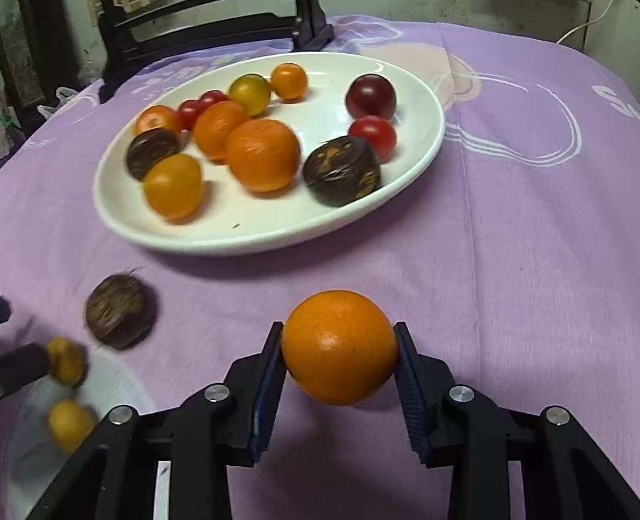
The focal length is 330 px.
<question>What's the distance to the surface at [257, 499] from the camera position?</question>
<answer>10.5 centimeters</answer>
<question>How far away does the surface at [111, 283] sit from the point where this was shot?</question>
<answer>15.3 centimeters</answer>
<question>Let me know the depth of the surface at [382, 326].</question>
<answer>10.0 centimeters</answer>
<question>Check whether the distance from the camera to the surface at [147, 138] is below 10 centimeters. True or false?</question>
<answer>false</answer>
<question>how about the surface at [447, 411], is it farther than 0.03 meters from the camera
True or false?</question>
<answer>true</answer>
